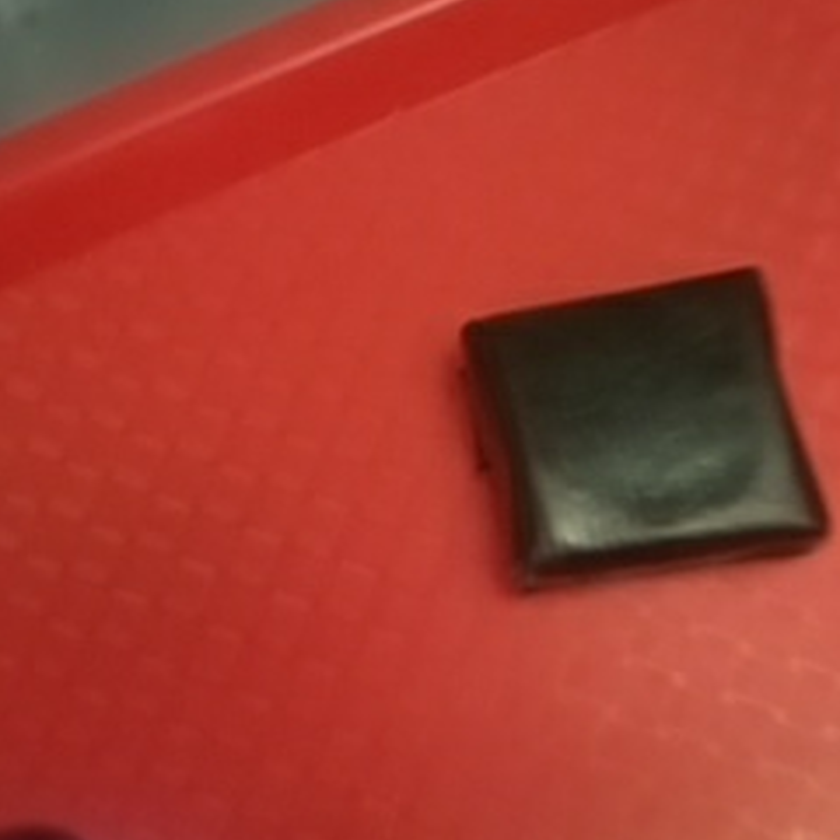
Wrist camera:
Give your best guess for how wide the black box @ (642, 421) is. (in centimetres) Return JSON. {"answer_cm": 4.4}
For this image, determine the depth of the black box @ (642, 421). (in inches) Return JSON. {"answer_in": 6.5}
